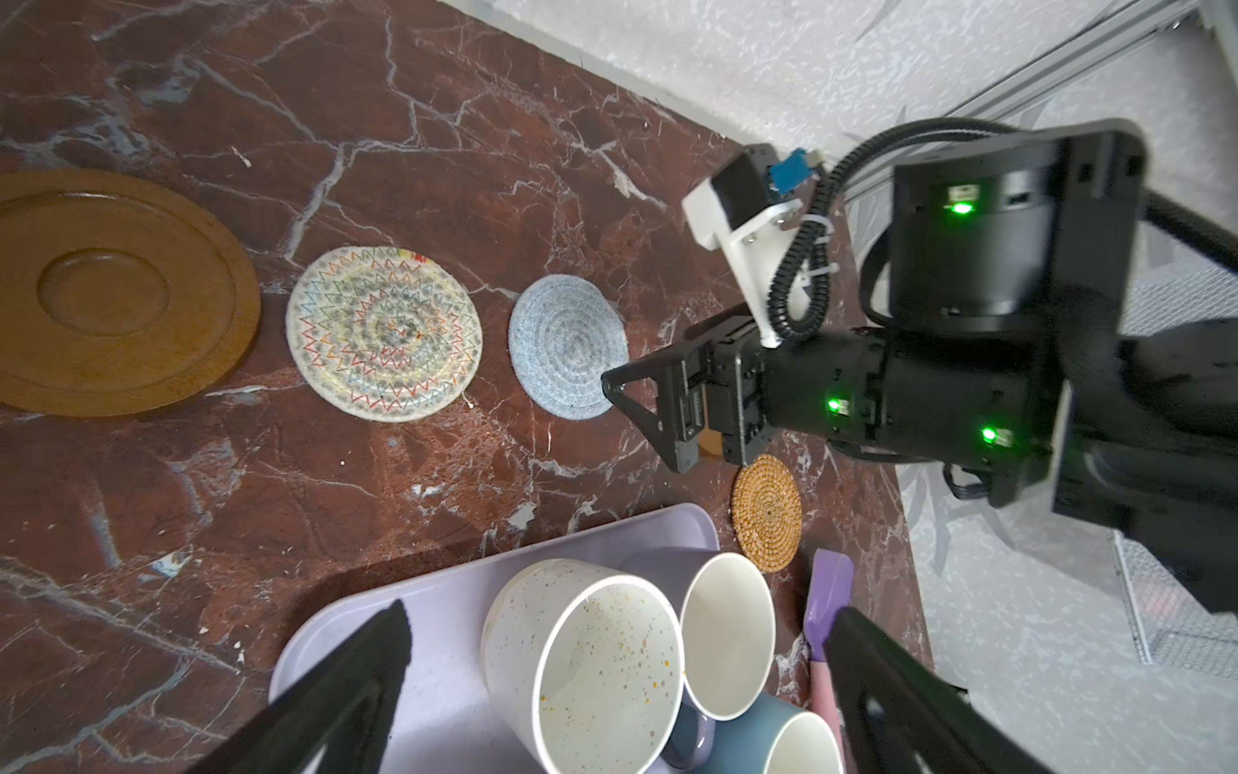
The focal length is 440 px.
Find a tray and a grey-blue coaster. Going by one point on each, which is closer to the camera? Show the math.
Tray: pixel (449, 734), depth ≈ 25.0 cm
Grey-blue coaster: pixel (565, 329), depth ≈ 33.8 cm
Comparison: 25.0 < 33.8
Answer: tray
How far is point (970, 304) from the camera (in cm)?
15.8
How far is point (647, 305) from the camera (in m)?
0.401
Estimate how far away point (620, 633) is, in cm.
27.9
